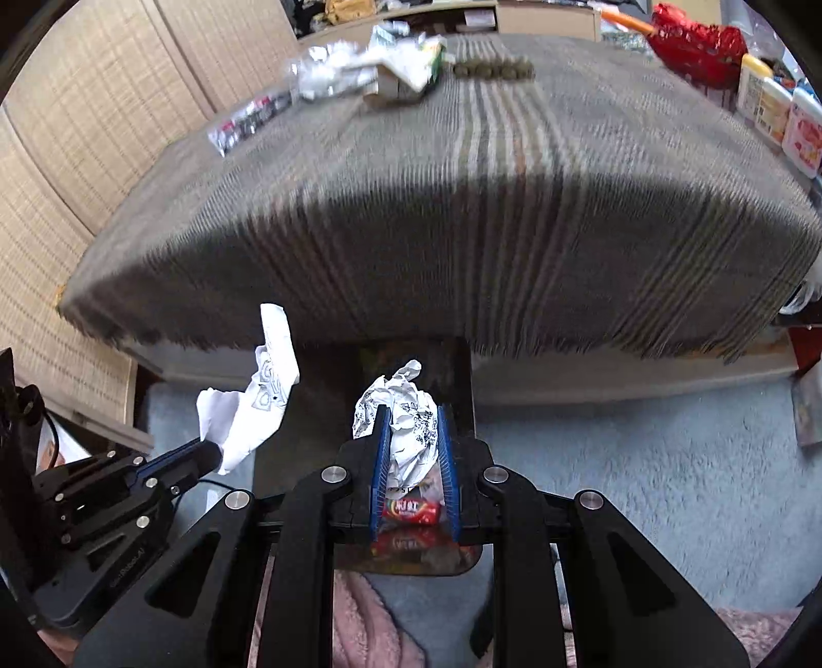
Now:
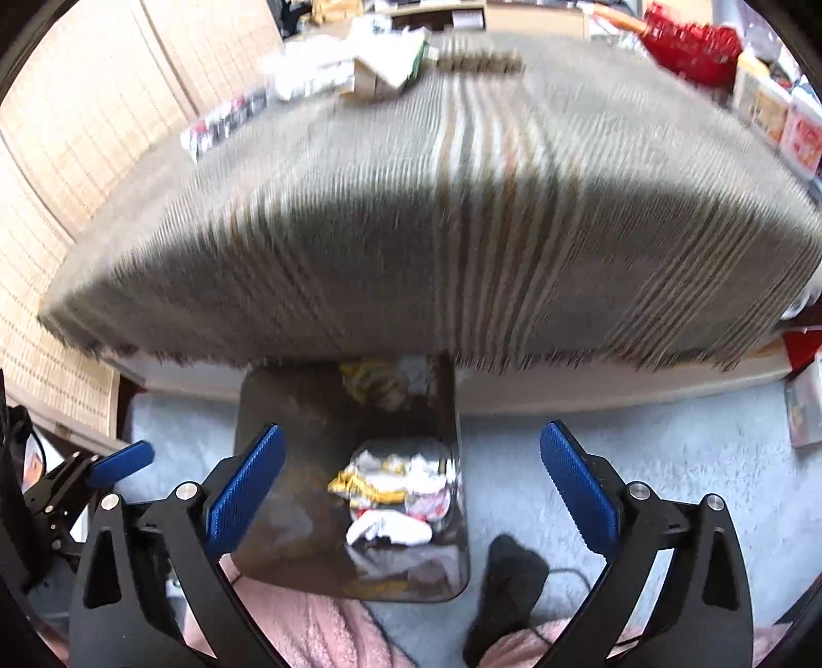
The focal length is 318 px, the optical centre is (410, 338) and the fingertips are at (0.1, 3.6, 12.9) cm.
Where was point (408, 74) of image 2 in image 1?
[428, 78]
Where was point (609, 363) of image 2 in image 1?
[617, 350]
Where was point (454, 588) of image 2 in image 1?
[465, 563]
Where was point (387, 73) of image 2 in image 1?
[409, 78]
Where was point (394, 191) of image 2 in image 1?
[421, 184]
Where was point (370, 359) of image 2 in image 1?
[390, 344]
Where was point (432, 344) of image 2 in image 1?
[450, 328]
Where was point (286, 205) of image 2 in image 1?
[323, 195]
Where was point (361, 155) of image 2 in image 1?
[390, 153]
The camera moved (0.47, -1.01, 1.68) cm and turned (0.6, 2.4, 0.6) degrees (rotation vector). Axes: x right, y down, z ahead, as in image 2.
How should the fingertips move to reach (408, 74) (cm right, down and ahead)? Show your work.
In image 1: (428, 78)
Lens distortion: too large to triangulate
Depth: about 14.5 cm
Right of the camera: about -0.1 cm
Down from the camera: about -16.3 cm
From the fingertips = (right, down, depth) - fingertips = (-0.1, -16.3, 14.5) - (0.1, 3.6, 12.9) = (-0.2, -19.9, 1.6) cm
Between the fingers? no
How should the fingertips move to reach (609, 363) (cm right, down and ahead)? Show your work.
In image 1: (617, 350)
Lens distortion: too large to triangulate
Depth: about 22.8 cm
Right of the camera: about 16.7 cm
Down from the camera: about 2.1 cm
From the fingertips = (right, down, depth) - fingertips = (16.7, 2.1, 22.8) - (0.1, 3.6, 12.9) = (16.6, -1.5, 9.9) cm
Between the fingers? no
